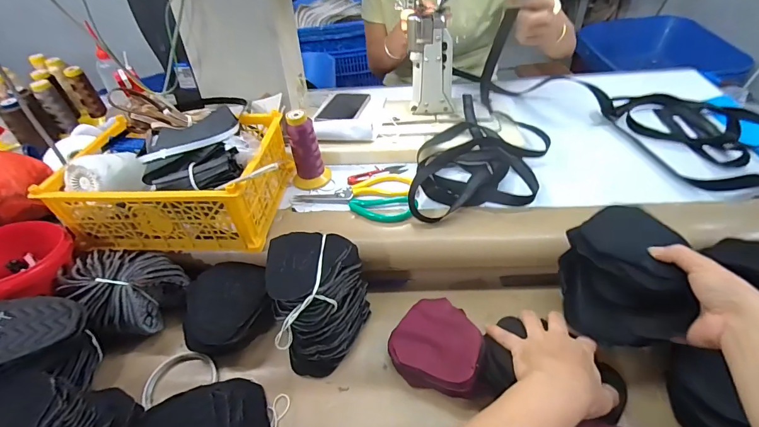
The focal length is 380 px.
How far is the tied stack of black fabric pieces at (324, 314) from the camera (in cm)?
47.0
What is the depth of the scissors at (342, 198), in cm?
58.8
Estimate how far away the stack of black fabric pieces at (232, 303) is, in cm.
50.0
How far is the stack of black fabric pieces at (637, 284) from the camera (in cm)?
43.0
